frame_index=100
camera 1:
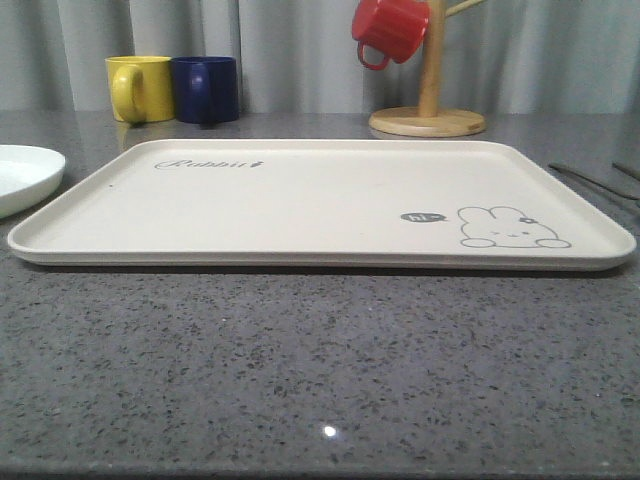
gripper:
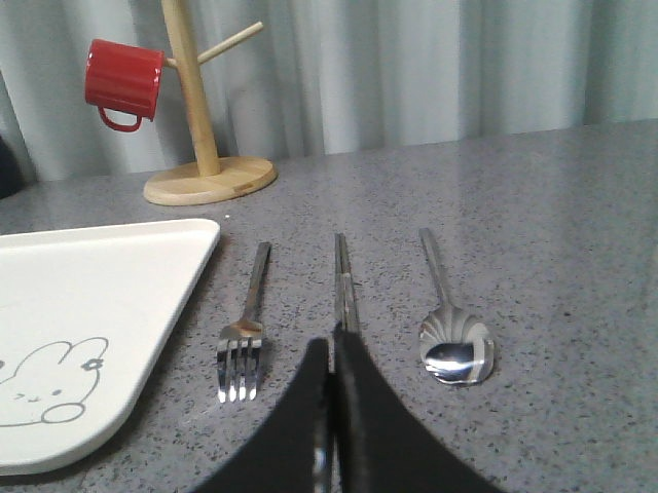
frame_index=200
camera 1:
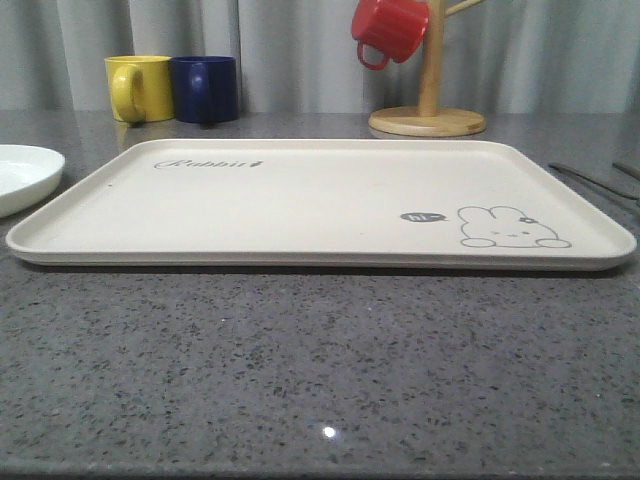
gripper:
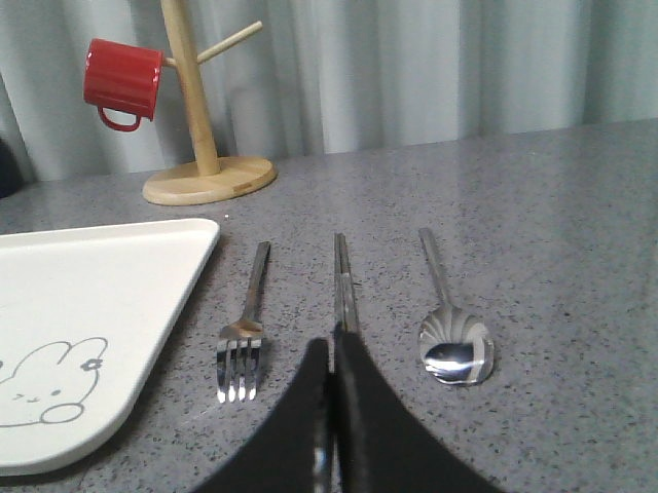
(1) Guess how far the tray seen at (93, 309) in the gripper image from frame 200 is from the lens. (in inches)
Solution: around 13.4 inches
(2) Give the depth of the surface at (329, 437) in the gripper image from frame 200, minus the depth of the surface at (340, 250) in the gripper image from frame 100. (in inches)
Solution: -12.4 inches
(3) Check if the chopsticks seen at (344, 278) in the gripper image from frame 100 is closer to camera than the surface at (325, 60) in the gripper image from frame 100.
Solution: yes
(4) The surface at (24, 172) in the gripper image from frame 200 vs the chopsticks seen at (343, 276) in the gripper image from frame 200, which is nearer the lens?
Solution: the chopsticks seen at (343, 276) in the gripper image from frame 200
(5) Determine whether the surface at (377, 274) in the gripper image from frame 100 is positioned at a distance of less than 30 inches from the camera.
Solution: yes
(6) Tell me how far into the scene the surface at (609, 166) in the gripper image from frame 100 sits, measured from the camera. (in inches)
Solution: around 19.8 inches
